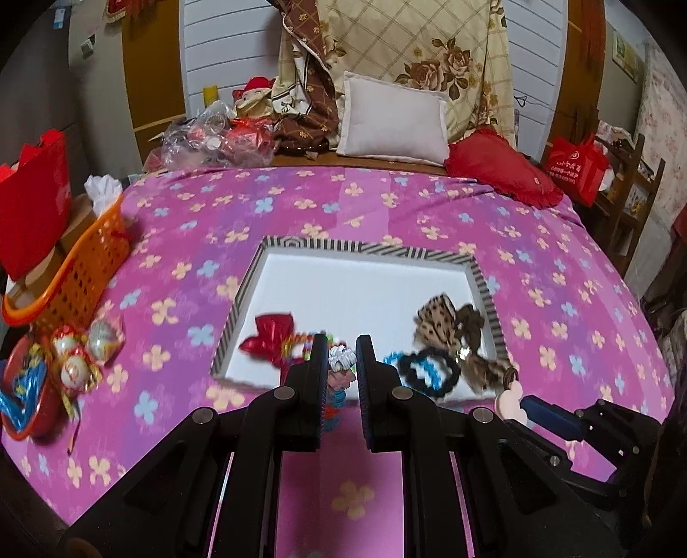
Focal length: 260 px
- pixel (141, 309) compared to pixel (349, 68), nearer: Pixel (141, 309)
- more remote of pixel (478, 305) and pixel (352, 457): Pixel (478, 305)
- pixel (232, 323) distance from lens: 12 inches
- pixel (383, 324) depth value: 13 inches
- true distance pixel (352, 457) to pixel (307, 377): 8 inches
